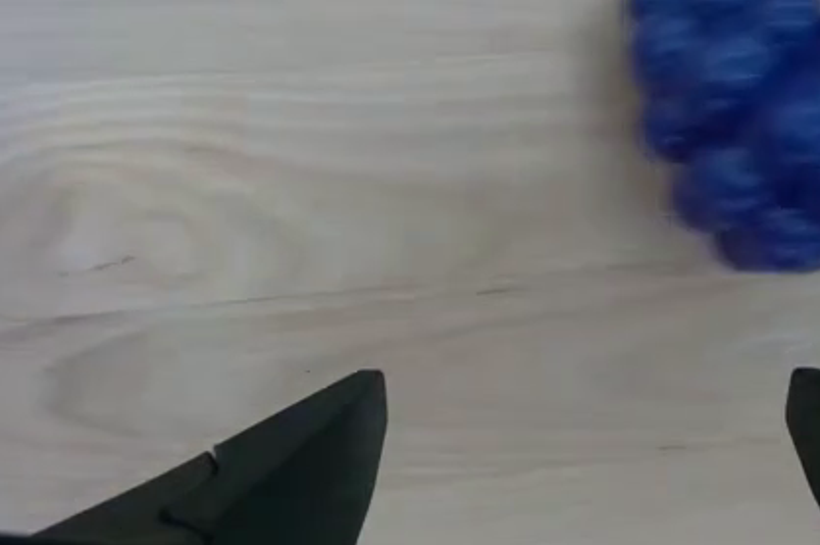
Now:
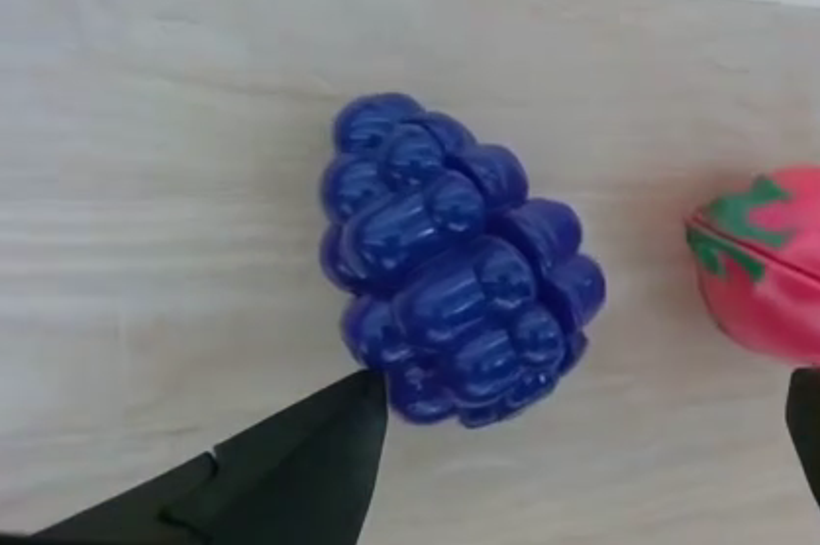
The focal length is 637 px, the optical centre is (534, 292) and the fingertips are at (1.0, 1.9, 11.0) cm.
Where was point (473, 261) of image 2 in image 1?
out of view
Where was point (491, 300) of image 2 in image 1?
out of view
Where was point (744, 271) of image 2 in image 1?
out of view
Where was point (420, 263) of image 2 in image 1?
[762, 94]
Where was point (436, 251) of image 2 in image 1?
[778, 76]
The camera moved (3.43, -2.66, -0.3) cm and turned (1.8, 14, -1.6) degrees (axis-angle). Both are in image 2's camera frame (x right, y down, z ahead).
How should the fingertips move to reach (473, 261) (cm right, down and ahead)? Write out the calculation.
Same point in image 1: out of view, so can't triangulate
Depth ≈ 11.0 cm
Right of the camera = (x − centre x) × depth ÷ focal length = (473 − 534) × 11.0 ÷ 637 = -1.1 cm
Down from the camera = (y − centre y) × depth ÷ focal length = (261 − 292) × 11.0 ÷ 637 = -0.5 cm
Offset = (right, down, depth) − fingertips = (-1.1, -0.5, 11.0) − (1.0, 1.9, 11.0) = (-2.1, -2.4, 0.0) cm
Between the fingers? no
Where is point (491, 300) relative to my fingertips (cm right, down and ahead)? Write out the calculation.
Same point in image 1: out of view, so can't triangulate
Depth ≈ 10.9 cm
Right of the camera = (x − centre x) × depth ÷ focal length = (491 − 534) × 10.9 ÷ 637 = -0.7 cm
Down from the camera = (y − centre y) × depth ÷ focal length = (300 − 292) × 10.9 ÷ 637 = 0.1 cm
Offset = (right, down, depth) − fingertips = (-0.7, 0.1, 10.9) − (1.0, 1.9, 11.0) = (-1.7, -1.8, -0.1) cm
Between the fingers? maybe
